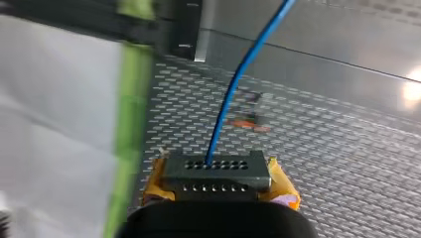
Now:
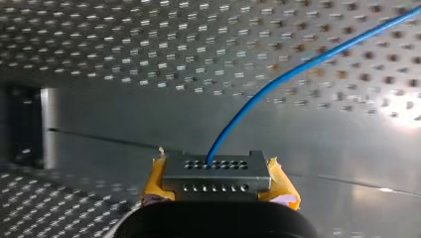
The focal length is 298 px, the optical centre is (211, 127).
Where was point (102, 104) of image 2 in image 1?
[255, 12]
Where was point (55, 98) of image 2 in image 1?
[216, 2]
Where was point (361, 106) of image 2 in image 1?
out of view
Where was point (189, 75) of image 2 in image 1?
out of view
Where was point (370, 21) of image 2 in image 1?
out of view
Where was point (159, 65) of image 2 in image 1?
out of view
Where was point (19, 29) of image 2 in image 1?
out of view
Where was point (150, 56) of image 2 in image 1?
out of view
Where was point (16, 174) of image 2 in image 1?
[170, 63]
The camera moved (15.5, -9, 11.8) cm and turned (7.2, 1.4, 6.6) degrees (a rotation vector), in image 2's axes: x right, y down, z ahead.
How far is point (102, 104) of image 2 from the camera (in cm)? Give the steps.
Same point in image 1: (255, 12)
Lens distortion: small
With the camera's turn undone = (255, 12) rotated by (-7.2, -1.4, -6.6) degrees = (235, 50)
Disparity in x = 235 - 102 = 133 px
Pixels from centre = 235 - 211 = 24 px
Depth = (focal length · move right - pixels from centre · move ahead) / disparity = (298 · 15.5 - 24 · 11.8) / 133 = (4619 - 283.2) / 133 = 4335.8 / 133 = 32.6 cm
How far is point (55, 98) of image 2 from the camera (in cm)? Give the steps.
Same point in image 1: (216, 2)
Lens distortion: small
With the camera's turn undone = (216, 2) rotated by (-7.2, -1.4, -6.6) degrees = (197, 45)
Disparity in x = 197 - 55 = 142 px
Pixels from centre = 197 - 211 = -14 px
Depth = (focal length · move right - pixels from centre · move ahead) / disparity = (298 · 15.5 - (-14) · 11.8) / 142 = (4619 - (-165.2)) / 142 = 4784.2 / 142 = 33.7 cm
